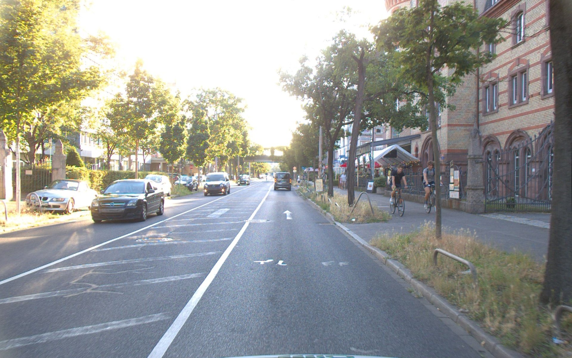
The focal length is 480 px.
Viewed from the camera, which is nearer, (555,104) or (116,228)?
(116,228)

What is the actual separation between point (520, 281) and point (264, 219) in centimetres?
1271

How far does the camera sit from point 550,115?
23117 millimetres

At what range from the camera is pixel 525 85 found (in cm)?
2593

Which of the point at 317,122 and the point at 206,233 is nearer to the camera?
the point at 206,233

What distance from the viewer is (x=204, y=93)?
7073 cm

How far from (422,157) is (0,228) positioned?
2976 cm

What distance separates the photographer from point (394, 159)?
142 ft

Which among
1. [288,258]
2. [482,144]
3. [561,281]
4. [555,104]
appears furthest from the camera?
[555,104]

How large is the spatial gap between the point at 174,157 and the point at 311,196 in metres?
13.1

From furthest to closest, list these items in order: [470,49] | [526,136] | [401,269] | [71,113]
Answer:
[71,113] → [526,136] → [470,49] → [401,269]

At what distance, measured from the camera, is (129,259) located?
864 centimetres

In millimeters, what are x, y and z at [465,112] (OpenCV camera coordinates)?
(11419, -3986, 31497)

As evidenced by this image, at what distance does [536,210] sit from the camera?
57.1 ft

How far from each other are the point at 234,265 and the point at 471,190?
39.0 feet

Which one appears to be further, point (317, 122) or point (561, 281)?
point (317, 122)

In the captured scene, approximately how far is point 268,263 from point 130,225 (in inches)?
313

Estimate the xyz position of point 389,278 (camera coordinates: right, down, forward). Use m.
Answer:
(1.51, 1.49, 7.37)

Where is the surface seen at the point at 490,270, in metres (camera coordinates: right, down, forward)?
(2.36, 1.06, 5.70)

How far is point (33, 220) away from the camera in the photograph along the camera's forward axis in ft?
52.8

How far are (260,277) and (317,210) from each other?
53.6ft

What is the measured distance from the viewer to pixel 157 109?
30432mm

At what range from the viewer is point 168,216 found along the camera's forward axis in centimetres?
1821
